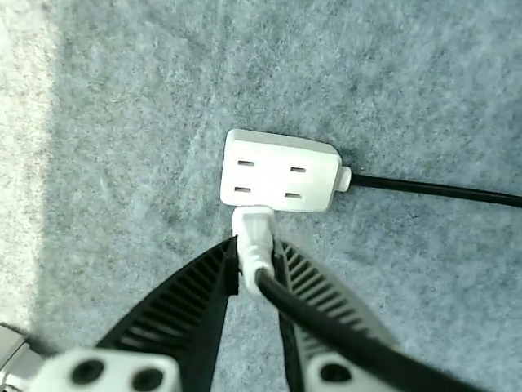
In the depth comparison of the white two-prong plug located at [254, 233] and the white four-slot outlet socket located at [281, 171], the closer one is the white two-prong plug.
